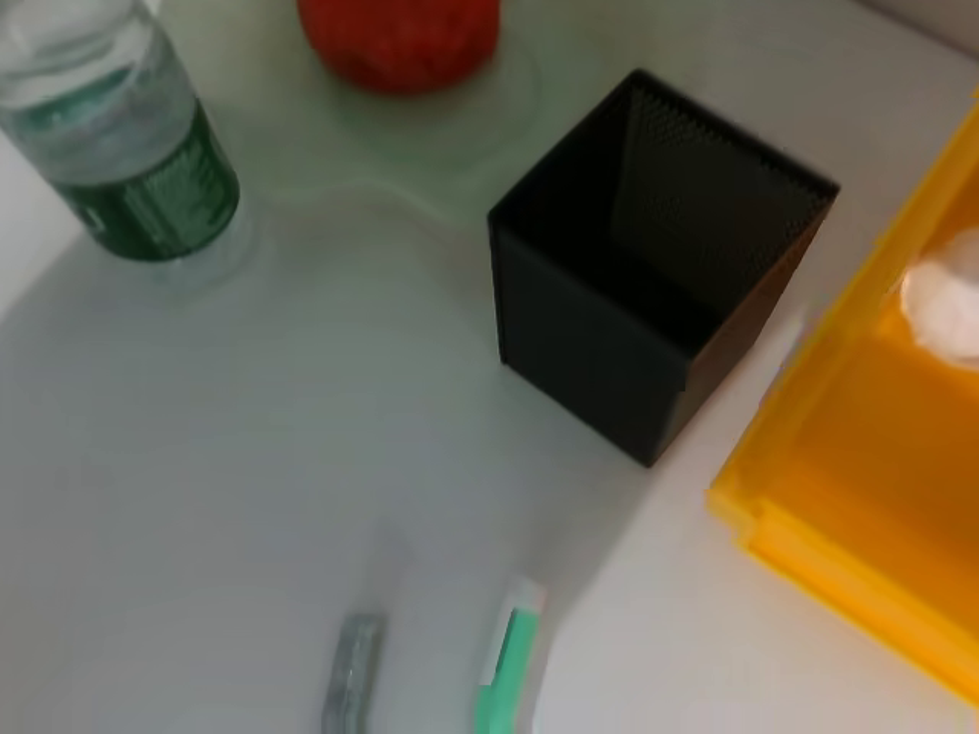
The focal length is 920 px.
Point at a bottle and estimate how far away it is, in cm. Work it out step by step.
Pixel: (100, 106)
Edges: (40, 173), (196, 97)
Size in the image = √((196 - 40)² + (173 - 97)²) = 174 px
Real size ≈ 5.5 cm
Distance = focal length · real size / size in the image = 920 · 5.5 / 174 = 29.1 cm
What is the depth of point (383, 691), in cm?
30.7
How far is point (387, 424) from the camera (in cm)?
34.6
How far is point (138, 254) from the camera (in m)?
0.337
